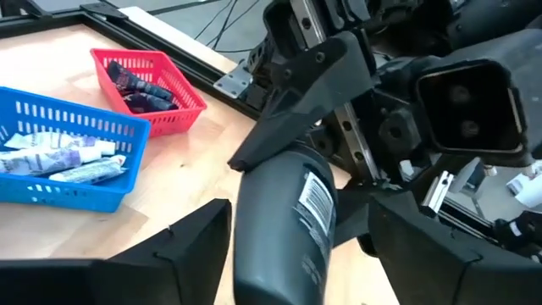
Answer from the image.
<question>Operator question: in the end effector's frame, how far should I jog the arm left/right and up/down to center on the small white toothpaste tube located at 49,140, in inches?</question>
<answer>Left 10.3 inches / down 1.3 inches.</answer>
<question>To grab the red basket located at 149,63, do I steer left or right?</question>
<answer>Left.</answer>
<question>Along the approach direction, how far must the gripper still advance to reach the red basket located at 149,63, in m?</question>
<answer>0.376 meters.</answer>
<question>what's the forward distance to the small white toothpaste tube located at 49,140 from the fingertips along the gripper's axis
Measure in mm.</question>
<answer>194 millimeters.</answer>
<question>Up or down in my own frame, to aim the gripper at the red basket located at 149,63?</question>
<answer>Up.</answer>
